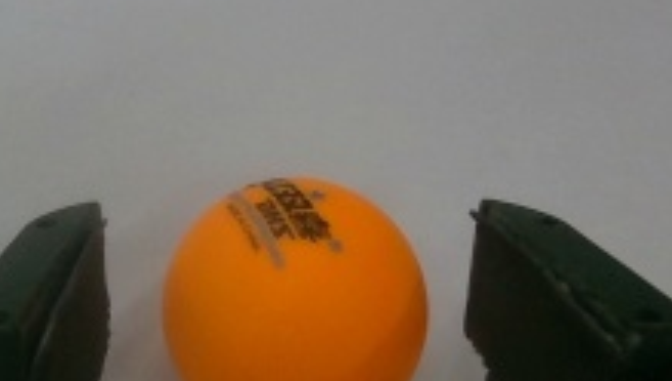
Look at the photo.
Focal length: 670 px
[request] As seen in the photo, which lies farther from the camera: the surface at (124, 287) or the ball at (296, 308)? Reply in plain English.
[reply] Looks like the surface at (124, 287).
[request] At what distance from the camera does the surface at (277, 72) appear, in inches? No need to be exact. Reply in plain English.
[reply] Around 7 inches.
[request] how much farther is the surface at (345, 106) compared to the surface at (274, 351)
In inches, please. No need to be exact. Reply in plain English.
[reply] I'd say 3 inches.
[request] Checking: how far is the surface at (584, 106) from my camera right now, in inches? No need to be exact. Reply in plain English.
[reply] Looks like 7 inches.
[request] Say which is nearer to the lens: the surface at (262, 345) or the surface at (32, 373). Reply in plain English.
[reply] That's the surface at (32, 373).
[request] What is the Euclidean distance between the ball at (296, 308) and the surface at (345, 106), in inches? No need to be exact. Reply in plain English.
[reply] 3 inches
